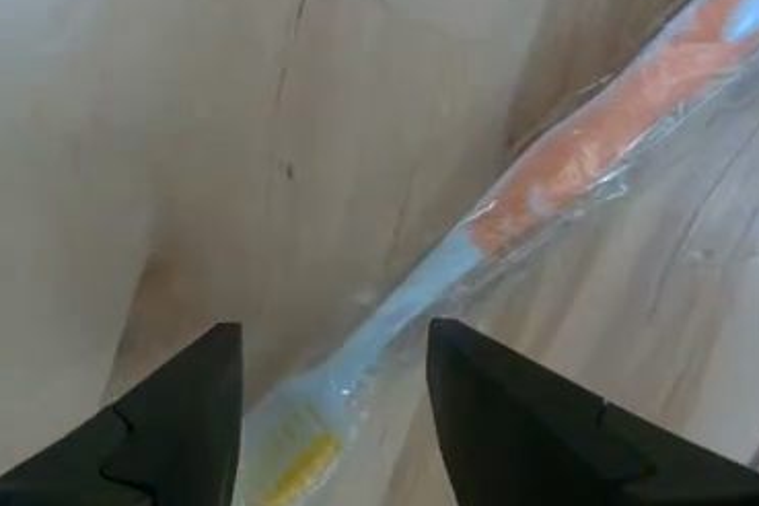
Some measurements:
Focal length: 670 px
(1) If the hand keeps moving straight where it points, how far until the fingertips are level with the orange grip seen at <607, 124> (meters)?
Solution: 0.015
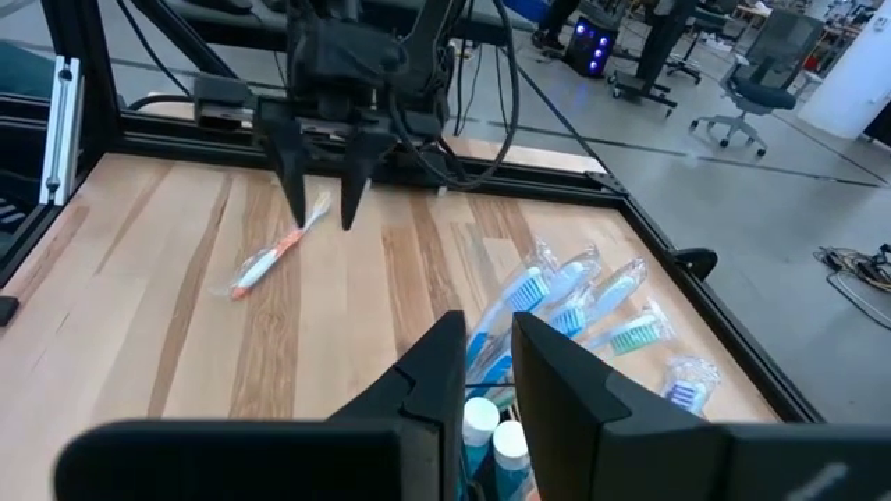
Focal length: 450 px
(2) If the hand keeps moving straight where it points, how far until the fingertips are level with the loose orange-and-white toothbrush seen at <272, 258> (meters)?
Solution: 0.328
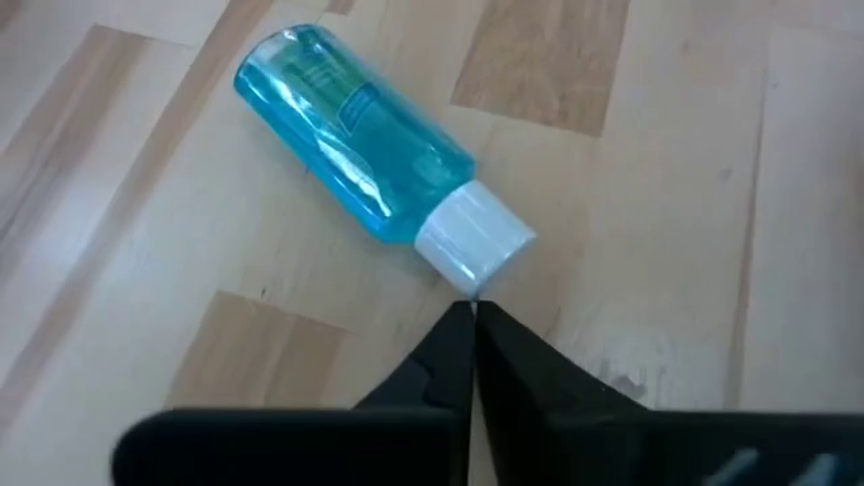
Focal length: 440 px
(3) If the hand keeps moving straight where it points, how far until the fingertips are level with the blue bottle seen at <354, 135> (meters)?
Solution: 0.012
